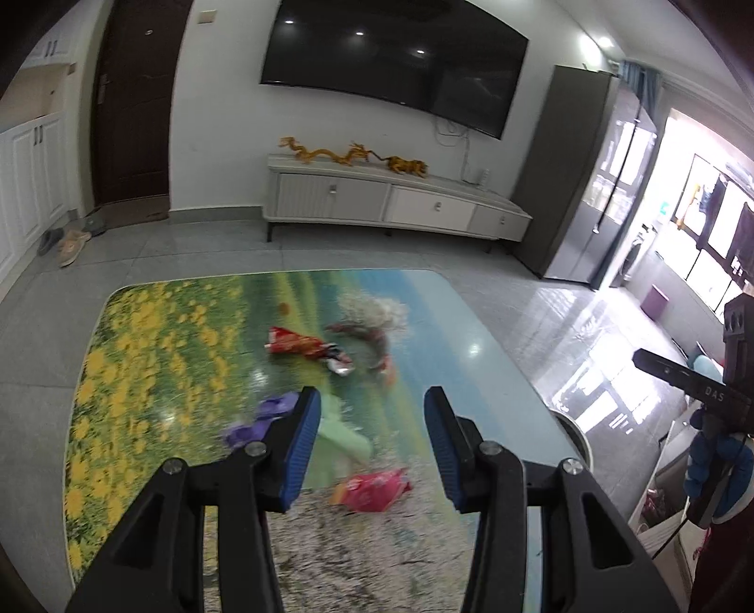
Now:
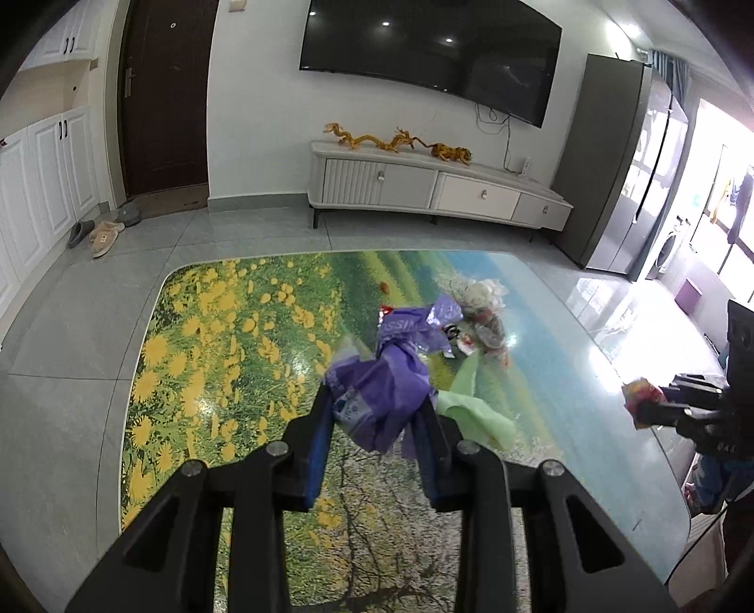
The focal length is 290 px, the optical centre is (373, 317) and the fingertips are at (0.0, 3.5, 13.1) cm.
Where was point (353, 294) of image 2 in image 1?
[256, 314]
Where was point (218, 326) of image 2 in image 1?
[143, 342]
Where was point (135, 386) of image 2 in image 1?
[79, 391]
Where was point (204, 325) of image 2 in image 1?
[132, 341]
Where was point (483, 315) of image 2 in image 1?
[372, 335]
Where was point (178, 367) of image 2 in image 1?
[110, 376]
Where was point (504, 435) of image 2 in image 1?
[360, 453]
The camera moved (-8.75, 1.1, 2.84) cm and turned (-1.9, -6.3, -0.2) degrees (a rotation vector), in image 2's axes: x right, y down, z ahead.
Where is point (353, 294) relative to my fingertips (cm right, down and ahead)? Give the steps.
In image 1: (256, 314)
Lens distortion: too large to triangulate
Depth: about 33.6 cm
Right of the camera = (x - centre x) * depth / focal length = (353 - 373) * 33.6 / 290 = -2.3 cm
Down from the camera = (y - centre y) * depth / focal length = (294 - 317) * 33.6 / 290 = -2.7 cm
From the fingertips = (right, down, depth) - fingertips = (-2.3, -2.7, 33.6) - (0.0, 3.5, 13.1) = (-2.3, -6.2, 20.5) cm
Would the fingertips close on that exact spot? no
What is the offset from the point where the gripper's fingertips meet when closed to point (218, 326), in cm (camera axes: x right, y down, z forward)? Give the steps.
In image 1: (143, 342)
Lens distortion: too large to triangulate
Depth: about 26.9 cm
Right of the camera: about -15.9 cm
Down from the camera: about 0.8 cm
From the fingertips = (right, down, depth) - fingertips = (-15.9, 0.8, 26.9) - (0.0, 3.5, 13.1) = (-15.9, -2.7, 13.8) cm
Would the fingertips close on that exact spot? no
